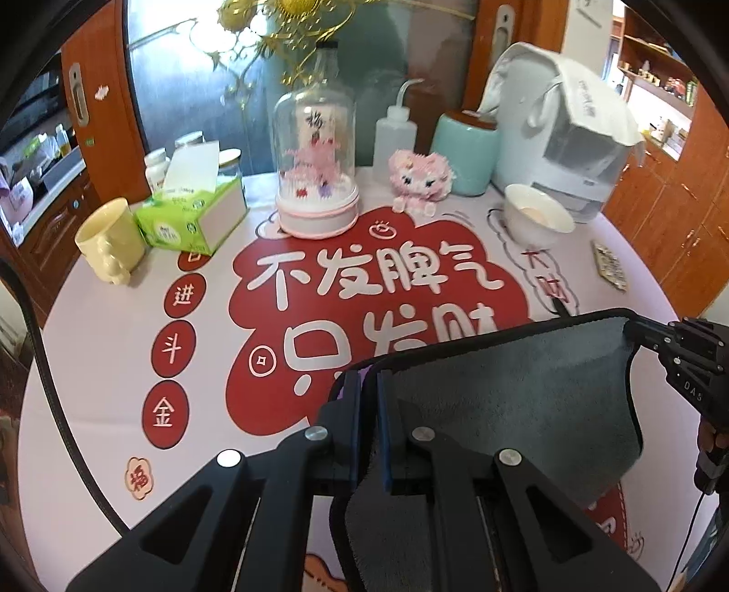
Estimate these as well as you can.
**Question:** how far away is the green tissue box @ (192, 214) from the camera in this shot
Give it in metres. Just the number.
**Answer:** 0.258

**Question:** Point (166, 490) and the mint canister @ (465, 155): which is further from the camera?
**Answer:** mint canister @ (465, 155)

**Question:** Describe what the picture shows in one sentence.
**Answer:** A black gripper holds a dark grey cloth over a table with a red and white Chinese-lettered cover, with a mug, a tissue box, a glass dome and other household items standing towards the back.

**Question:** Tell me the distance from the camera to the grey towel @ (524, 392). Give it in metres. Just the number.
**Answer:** 0.168

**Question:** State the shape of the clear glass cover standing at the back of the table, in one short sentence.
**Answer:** It is shaped like a bottle, with a wide rounded body and a narrow neck.

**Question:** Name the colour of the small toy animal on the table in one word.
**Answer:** Pink

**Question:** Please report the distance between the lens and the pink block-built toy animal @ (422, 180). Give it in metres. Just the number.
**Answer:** 0.338

